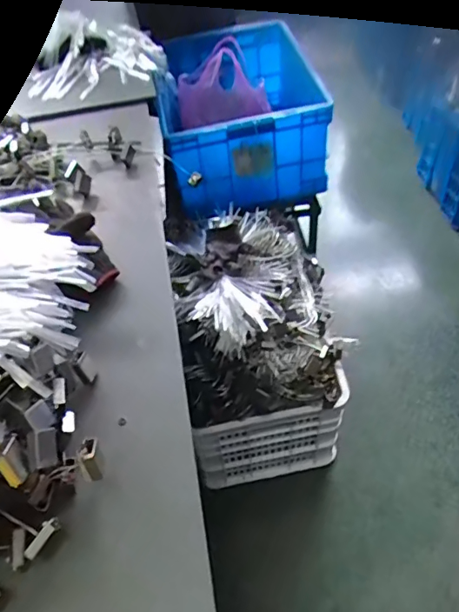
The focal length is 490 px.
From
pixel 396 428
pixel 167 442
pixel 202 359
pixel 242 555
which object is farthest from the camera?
pixel 396 428

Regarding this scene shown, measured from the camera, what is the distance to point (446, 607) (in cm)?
103.4

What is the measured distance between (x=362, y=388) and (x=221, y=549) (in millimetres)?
517

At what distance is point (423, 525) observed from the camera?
44.36 inches

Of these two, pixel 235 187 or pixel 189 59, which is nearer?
pixel 235 187

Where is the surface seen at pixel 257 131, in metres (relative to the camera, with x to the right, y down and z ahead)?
(0.063, -0.386, 1.090)

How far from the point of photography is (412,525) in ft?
3.708

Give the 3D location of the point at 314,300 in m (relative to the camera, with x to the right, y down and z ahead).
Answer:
(0.179, -0.012, 1.037)

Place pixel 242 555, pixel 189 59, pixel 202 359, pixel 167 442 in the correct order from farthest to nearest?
pixel 189 59 > pixel 242 555 > pixel 202 359 > pixel 167 442

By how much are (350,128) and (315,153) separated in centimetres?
114.3

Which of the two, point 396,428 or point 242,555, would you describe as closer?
point 242,555

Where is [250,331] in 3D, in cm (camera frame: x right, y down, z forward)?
(3.9, 4.7, 89.6)

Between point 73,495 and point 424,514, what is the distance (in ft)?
3.048

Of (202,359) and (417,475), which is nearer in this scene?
(202,359)

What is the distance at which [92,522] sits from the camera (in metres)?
0.491

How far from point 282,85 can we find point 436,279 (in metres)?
0.755

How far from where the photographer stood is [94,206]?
0.821 meters

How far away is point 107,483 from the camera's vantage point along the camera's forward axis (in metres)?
0.513

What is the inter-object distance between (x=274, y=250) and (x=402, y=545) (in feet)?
2.377

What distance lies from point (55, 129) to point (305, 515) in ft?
3.250

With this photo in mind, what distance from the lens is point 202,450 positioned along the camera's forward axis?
107.1 centimetres

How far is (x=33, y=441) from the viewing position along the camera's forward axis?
442mm

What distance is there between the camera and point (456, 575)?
41.99 inches
